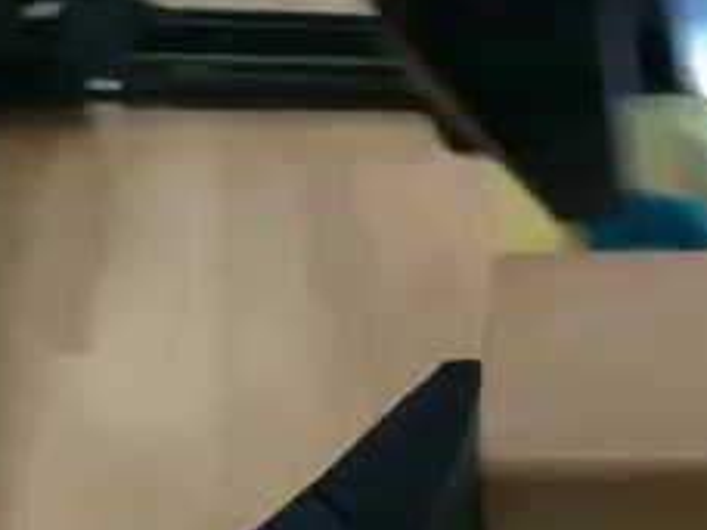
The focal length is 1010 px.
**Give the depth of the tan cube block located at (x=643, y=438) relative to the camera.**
around 8.6 cm

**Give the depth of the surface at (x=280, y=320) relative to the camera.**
around 45.1 cm

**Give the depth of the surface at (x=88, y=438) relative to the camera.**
around 40.0 cm

